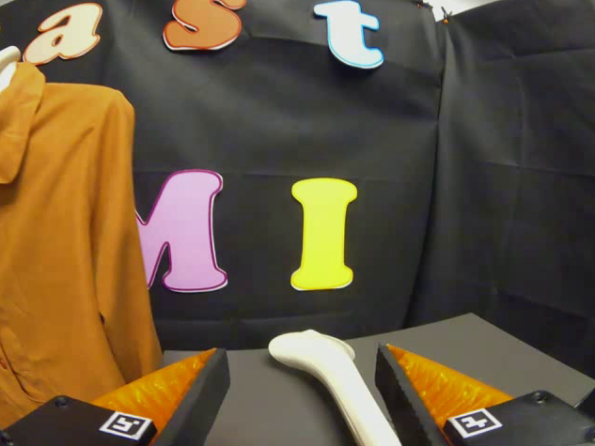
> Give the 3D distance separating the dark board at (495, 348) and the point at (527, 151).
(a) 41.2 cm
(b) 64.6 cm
(b)
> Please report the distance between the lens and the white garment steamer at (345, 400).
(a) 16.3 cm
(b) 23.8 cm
(b)
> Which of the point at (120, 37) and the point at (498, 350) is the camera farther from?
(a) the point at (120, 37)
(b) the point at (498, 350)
(a)
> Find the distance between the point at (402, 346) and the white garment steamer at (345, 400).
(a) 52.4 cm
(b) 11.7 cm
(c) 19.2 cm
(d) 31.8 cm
(c)
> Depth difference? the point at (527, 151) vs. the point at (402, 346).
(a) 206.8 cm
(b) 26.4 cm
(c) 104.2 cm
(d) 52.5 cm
(b)
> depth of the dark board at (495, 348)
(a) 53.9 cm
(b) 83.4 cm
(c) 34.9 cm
(c)
